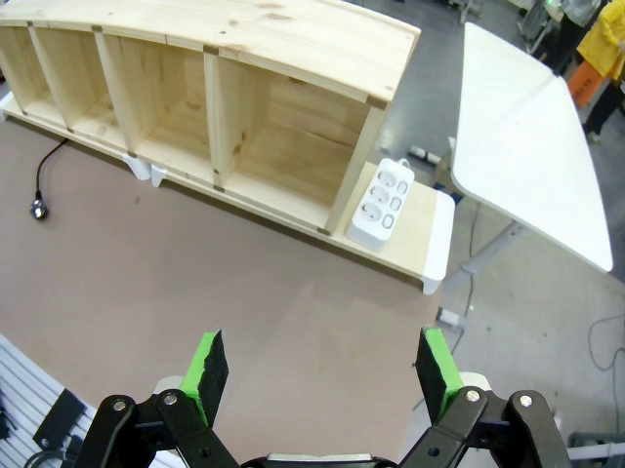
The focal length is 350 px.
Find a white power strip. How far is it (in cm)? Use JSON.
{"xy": [374, 219], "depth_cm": 56.3}
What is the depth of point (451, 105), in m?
2.59
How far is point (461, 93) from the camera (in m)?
1.00
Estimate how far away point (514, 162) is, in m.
0.88
